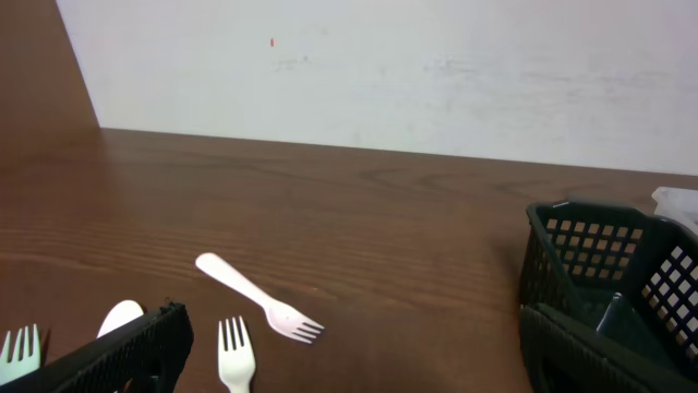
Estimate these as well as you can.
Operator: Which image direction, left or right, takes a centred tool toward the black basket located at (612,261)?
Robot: Right.
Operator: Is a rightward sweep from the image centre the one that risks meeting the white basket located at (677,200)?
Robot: Yes.
